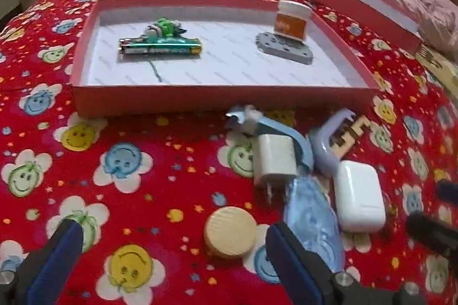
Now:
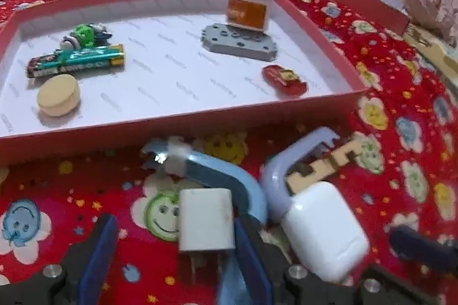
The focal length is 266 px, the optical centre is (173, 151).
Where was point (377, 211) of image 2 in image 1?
[389, 178]
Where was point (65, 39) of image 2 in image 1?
[150, 27]
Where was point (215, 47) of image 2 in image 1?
[267, 50]
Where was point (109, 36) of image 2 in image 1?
[184, 32]
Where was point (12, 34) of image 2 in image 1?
[95, 18]
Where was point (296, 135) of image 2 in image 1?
[329, 115]
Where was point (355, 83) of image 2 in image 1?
[372, 84]
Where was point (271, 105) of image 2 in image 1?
[315, 89]
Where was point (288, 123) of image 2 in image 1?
[324, 108]
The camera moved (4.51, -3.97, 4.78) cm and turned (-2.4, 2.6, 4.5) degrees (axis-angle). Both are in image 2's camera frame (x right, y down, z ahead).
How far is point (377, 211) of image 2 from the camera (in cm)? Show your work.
In image 1: (389, 178)
Lens distortion: too large to triangulate
Estimated depth ≈ 13.9 cm
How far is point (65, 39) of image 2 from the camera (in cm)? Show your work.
In image 1: (150, 27)
Lens distortion: too large to triangulate
Estimated depth ≈ 19.1 cm
